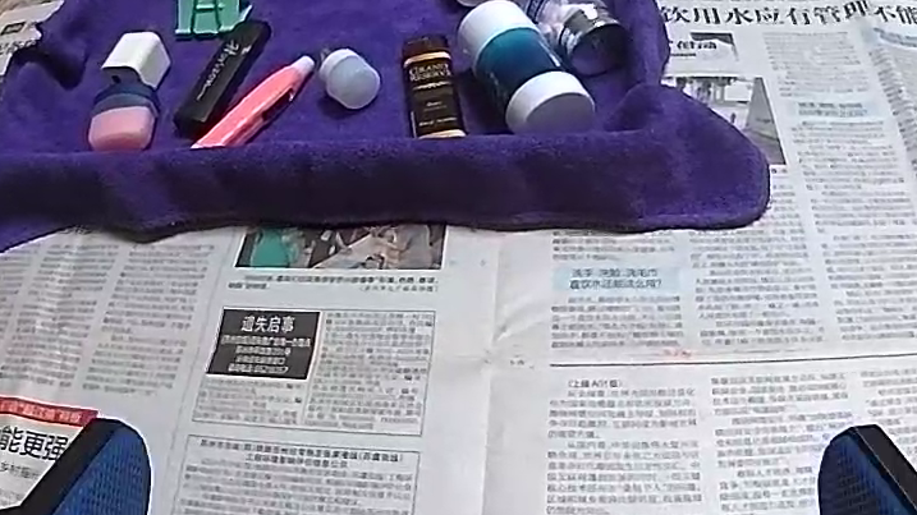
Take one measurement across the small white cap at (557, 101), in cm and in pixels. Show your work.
Real span ≈ 3.5 cm
Opposite edges: (506, 107), (591, 98)
Span in the image = √((591 - 506)² + (107 - 98)²) = 85 px
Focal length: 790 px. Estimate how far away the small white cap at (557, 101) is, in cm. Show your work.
Distance = focal length × real span / span in the image = 790 × 3.5 / 85 = 32.5 cm
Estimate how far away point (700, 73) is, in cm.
37.6
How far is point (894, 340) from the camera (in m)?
0.270
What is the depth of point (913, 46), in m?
0.375
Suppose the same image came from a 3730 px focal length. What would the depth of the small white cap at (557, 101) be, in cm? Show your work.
Distance = focal length × real span / span in the image = 3730 × 3.5 / 85 = 153.6 cm
